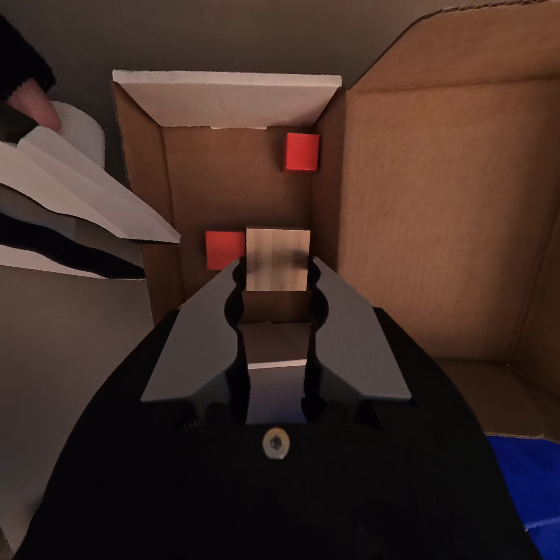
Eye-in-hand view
depth from camera for the surface at (551,288)
A. 81 mm
B. 120 mm
B. 120 mm
How much farther from the camera is the red cube at (224,248) than the surface at (158,364)?
A. 83 mm
B. 47 mm
A. 83 mm
The surface at (552,176) — depth?
A. 225 mm
B. 113 mm
B. 113 mm
